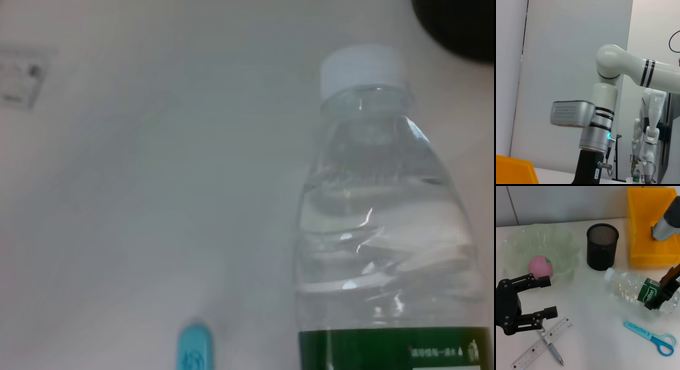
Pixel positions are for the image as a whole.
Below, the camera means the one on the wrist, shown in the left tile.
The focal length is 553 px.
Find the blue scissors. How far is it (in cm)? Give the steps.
Position in the image: (194, 351)
Edges: (177, 344), (214, 344)
Apparent size = 214 − 177 = 37 px
Actual size ≈ 1.5 cm
Distance = focal length × actual size ÷ apparent size = 553 × 1.5 ÷ 37 = 22.4 cm
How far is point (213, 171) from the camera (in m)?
0.26
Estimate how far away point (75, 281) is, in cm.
24.9
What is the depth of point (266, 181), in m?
0.25
